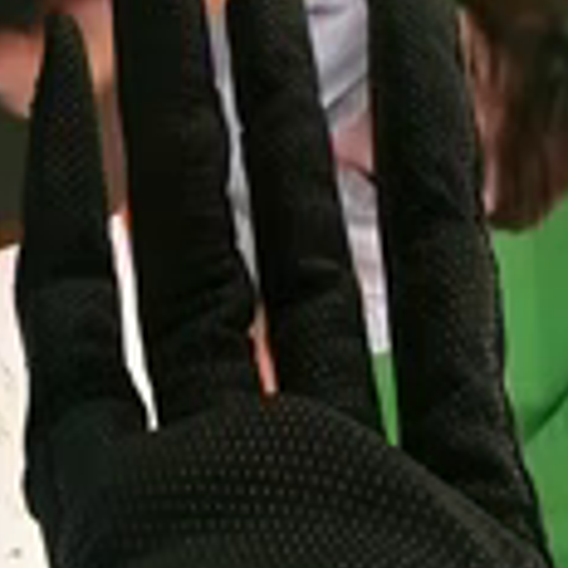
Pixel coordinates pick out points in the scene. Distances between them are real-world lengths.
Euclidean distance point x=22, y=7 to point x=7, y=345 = 4 inches
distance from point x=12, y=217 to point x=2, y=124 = 1 inch
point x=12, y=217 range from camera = 10 inches
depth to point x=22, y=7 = 11 inches
